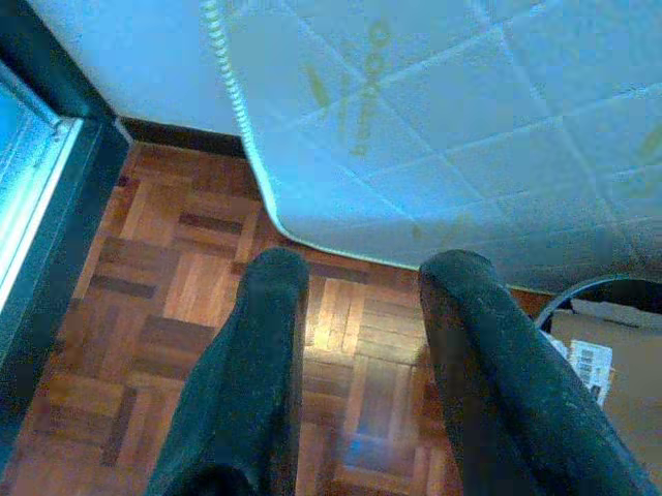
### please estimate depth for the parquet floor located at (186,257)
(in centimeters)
74.3 centimeters

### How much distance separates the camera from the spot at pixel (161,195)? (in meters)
0.775 meters

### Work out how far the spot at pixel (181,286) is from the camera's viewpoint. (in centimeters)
72.8 centimeters

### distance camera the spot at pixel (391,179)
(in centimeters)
45.5 centimeters

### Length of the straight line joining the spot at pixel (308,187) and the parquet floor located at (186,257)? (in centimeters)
34.1 centimeters

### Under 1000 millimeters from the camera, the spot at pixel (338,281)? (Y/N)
Y

